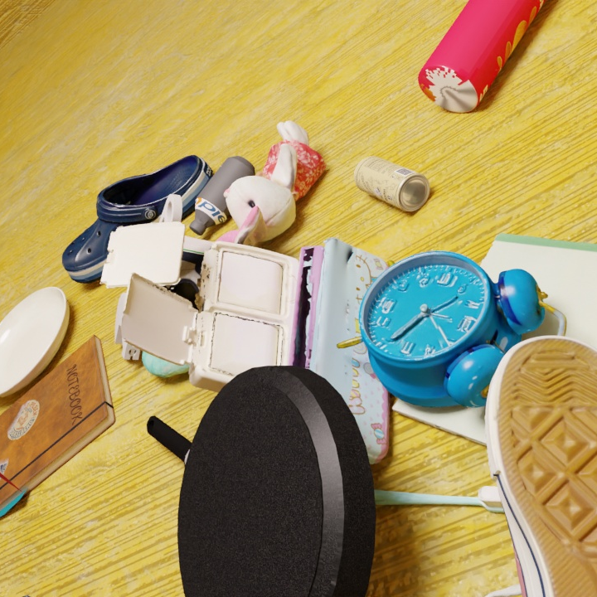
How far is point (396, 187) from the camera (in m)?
0.742
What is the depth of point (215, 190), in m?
0.932
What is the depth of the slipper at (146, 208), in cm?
105.7
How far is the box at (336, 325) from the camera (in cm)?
65.4
